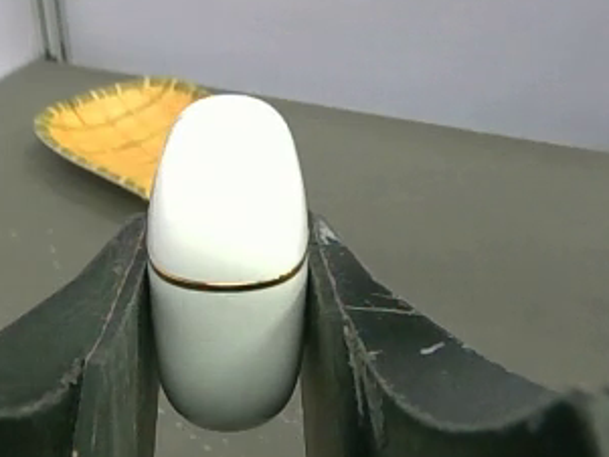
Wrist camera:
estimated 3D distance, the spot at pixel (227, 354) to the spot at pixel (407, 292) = 18.4 inches
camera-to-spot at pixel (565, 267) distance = 23.4 inches
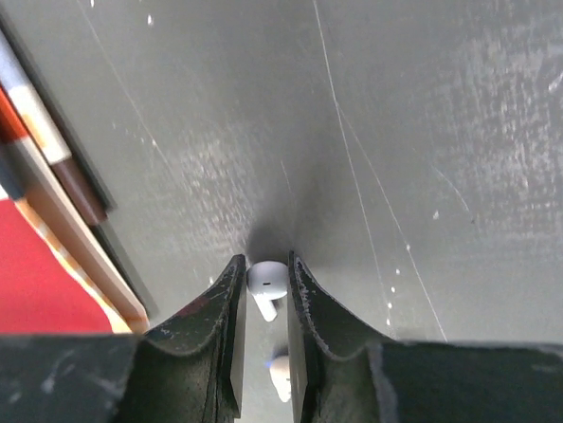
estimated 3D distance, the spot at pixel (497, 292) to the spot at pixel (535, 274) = 0.6 inches
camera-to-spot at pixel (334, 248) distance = 5.7 inches
